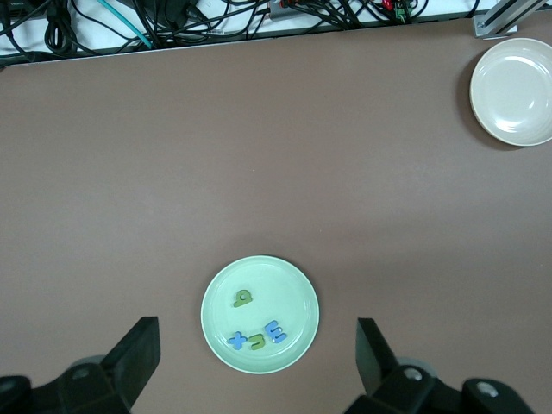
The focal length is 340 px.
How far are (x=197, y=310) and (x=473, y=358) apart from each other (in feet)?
1.676

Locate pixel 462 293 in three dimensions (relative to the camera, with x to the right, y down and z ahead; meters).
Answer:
(0.339, 0.153, 0.611)

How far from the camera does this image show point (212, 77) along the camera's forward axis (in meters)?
0.605

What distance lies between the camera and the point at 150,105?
598 millimetres

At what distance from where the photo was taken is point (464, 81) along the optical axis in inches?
24.74

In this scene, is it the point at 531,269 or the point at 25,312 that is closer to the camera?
the point at 25,312

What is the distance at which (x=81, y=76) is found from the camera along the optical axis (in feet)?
1.948

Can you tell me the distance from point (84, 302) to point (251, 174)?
14.48 inches

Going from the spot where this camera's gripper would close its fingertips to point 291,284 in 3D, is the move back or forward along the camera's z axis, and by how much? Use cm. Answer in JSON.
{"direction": "forward", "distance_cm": 42.6}

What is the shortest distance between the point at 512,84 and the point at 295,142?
427 mm

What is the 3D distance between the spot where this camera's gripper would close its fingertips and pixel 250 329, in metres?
0.447

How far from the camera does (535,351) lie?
614mm

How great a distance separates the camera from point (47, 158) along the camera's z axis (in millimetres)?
585

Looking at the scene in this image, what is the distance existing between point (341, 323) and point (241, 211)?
26.9 centimetres

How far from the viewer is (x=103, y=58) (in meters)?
0.596

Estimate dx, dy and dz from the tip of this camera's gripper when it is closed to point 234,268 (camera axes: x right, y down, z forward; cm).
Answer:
(-6.7, 3.8, 41.4)

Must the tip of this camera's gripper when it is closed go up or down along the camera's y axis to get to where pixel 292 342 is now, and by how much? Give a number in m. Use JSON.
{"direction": "down", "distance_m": 0.169}

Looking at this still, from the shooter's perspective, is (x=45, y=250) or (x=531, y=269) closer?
(x=45, y=250)

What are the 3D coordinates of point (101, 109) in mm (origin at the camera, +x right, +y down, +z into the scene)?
(-317, -180, 593)

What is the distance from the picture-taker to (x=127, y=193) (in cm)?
58.9

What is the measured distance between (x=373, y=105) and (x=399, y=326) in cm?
40.7

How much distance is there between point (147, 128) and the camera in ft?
1.954

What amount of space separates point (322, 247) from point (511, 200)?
0.370 metres

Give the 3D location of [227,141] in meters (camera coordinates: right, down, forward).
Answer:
(-0.093, -0.124, 0.602)

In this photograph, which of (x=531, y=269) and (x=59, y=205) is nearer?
(x=59, y=205)
